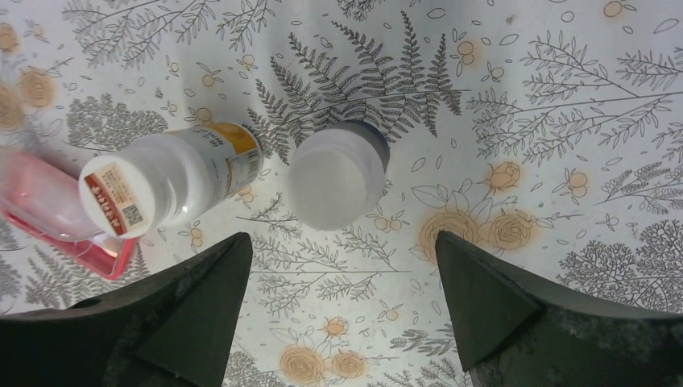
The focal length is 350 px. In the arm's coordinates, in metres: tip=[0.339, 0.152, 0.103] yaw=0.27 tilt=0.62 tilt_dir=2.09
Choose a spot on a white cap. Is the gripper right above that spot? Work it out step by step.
White cap: pixel (335, 176)
Where the gripper would land: (348, 229)
Offset right in the picture ≈ -0.004 m
Offset up in the picture ≈ 0.025 m
Picture right, in the arm's axes = (cos(yaw), sin(yaw)) = (cos(0.27), sin(0.27)) = (0.964, 0.267)
Picture up, in the arm's axes = (-sin(yaw), cos(yaw)) = (-0.267, 0.964)
Move = offset right × picture right + offset up × picture up = -0.004 × (0.964, 0.267) + 0.025 × (-0.267, 0.964) = (-0.011, 0.023) m
Target = tip + move = (0.339, 0.152) + (-0.011, 0.023) = (0.328, 0.175) m
Length of the move = √((-0.011)² + 0.023²) = 0.025 m
Lined up (within 0.02 m)? 0.025 ≥ 0.02, so no
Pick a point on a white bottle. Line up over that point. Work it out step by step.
White bottle: pixel (152, 185)
Where the gripper would land: (348, 229)
Offset right in the picture ≈ -0.083 m
Offset up in the picture ≈ 0.024 m
Picture right, in the arm's axes = (cos(yaw), sin(yaw)) = (cos(0.27), sin(0.27)) = (0.964, 0.267)
Picture up, in the arm's axes = (-sin(yaw), cos(yaw)) = (-0.267, 0.964)
Move = offset right × picture right + offset up × picture up = -0.083 × (0.964, 0.267) + 0.024 × (-0.267, 0.964) = (-0.086, 0.001) m
Target = tip + move = (0.339, 0.152) + (-0.086, 0.001) = (0.253, 0.153) m
Length of the move = √((-0.086)² + 0.001²) = 0.086 m
Lined up already (within 0.02 m)? 0.086 ≥ 0.02, so no
